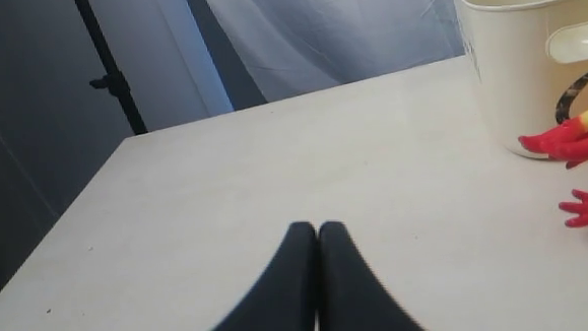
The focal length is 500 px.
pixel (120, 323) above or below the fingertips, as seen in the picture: below
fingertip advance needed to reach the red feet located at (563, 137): 7.9 inches
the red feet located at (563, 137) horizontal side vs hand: right
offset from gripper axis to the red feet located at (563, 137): 6.3 inches right, 2.0 inches down
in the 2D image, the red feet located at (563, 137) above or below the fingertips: above
